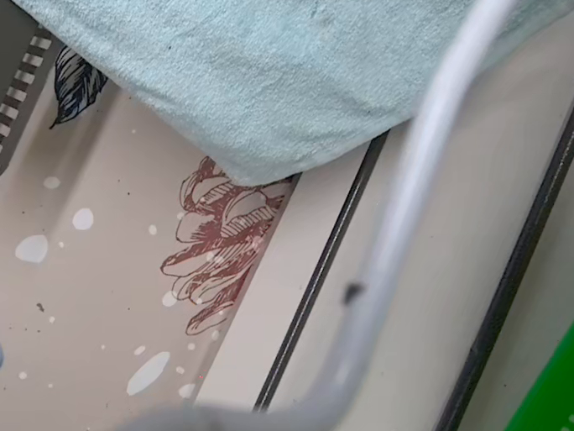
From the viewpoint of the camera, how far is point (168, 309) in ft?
2.216

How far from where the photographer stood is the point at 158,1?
390 millimetres

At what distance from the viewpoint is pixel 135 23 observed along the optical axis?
39.1 cm

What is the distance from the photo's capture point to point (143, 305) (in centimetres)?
65.6

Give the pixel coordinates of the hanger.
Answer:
(454, 71)

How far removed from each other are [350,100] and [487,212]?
14.2 cm

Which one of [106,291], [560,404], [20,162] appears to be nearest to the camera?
[560,404]

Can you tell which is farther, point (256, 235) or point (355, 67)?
point (256, 235)

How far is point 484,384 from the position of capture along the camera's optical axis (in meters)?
0.436

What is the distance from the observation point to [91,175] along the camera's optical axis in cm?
59.7

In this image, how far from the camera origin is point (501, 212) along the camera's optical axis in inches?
19.14

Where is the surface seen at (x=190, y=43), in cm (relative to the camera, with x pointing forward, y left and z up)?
(41.2, 7.3, 11.6)

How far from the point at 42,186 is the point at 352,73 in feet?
1.095

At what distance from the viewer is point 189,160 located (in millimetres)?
660

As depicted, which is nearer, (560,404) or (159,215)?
(560,404)

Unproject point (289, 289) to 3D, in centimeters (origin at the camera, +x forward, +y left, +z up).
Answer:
(62.4, 0.1, -7.7)

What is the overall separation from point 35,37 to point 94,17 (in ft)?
0.159

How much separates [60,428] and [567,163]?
1.848 ft
